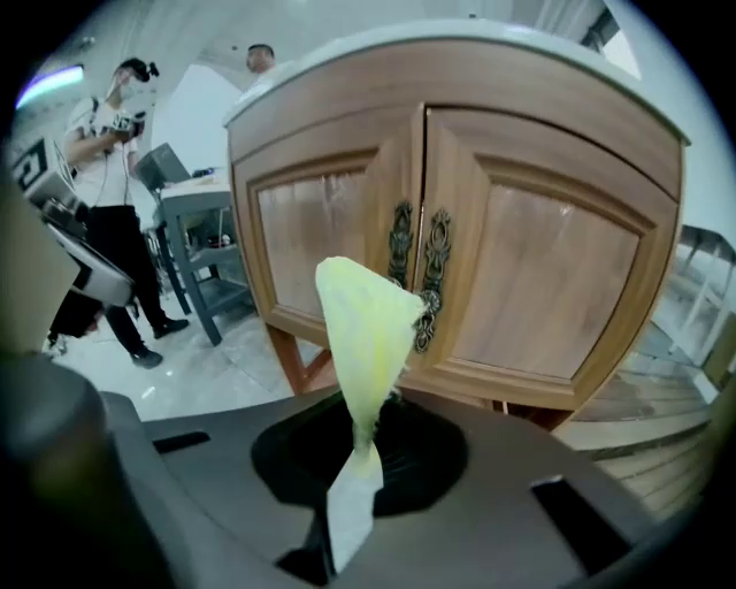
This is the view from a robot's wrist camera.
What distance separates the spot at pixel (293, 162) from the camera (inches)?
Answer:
6
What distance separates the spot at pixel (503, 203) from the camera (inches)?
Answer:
4
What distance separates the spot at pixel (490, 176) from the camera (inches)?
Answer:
4
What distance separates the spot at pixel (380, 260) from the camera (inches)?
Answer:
7
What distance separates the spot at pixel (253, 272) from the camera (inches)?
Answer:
10
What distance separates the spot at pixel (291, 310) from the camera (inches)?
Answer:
11
